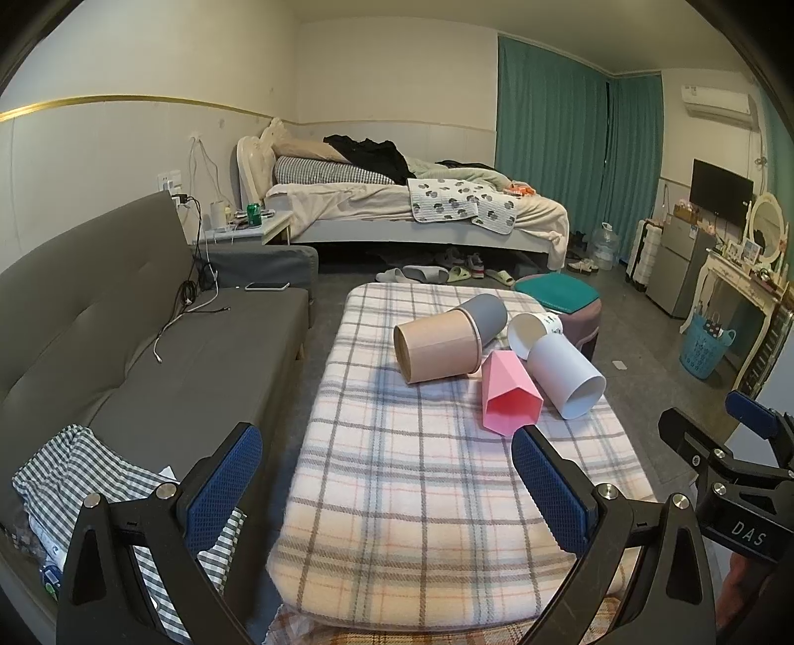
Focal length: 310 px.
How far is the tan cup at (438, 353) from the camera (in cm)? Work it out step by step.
Real size ≈ 7.4 cm
Edge pixels: (429, 316), (445, 376)
Size in the image = √((445 − 429)² + (376 − 316)²) = 62 px
Depth = focal length × real size ÷ size in the image = 310 × 7.4 ÷ 62 = 37.0 cm
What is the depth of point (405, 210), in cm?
170.5
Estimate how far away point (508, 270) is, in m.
2.05
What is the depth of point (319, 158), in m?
1.78
